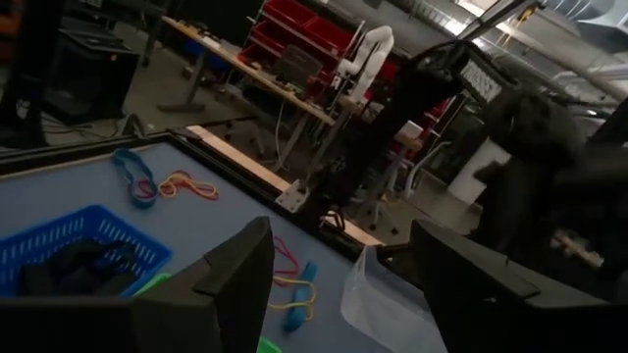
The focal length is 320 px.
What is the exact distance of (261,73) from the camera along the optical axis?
9.437 ft

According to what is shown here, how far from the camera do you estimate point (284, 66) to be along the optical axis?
3.206 m

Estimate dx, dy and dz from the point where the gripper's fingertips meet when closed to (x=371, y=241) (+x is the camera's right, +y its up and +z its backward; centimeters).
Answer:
(13.0, -13.9, -69.7)

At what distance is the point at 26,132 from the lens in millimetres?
1682

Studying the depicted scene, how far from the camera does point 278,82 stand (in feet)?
9.388

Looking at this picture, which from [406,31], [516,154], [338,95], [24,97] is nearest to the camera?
[516,154]

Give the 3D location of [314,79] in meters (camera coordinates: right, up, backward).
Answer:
(-0.016, 0.952, -3.038)

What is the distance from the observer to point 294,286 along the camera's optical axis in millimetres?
515

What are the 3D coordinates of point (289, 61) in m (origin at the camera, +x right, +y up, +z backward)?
(-0.267, 1.208, -3.242)

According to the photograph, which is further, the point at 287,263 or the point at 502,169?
the point at 287,263

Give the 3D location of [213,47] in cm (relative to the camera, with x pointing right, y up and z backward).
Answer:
(-90.2, 115.9, -277.6)

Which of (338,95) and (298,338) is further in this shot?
(338,95)

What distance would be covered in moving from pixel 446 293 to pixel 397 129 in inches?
20.12

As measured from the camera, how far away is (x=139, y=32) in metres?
3.697

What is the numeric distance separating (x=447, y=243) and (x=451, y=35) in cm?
493.4

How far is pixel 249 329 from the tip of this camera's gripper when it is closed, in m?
0.044

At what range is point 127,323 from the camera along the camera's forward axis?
0.117 feet

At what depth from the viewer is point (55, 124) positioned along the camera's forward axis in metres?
1.984

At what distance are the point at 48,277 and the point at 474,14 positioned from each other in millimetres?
4416

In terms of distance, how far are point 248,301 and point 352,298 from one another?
0.472 m

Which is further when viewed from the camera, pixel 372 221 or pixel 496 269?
pixel 372 221

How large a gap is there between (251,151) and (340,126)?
3.576 ft

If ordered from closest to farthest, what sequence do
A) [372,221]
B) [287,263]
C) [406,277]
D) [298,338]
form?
[298,338]
[287,263]
[406,277]
[372,221]

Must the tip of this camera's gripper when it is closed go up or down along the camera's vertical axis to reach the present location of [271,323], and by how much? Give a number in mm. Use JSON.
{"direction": "down", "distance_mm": 176}

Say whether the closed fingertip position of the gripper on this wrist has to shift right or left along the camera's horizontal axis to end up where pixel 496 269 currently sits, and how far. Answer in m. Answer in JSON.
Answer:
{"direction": "right", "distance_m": 0.030}

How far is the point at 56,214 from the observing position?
0.398 metres
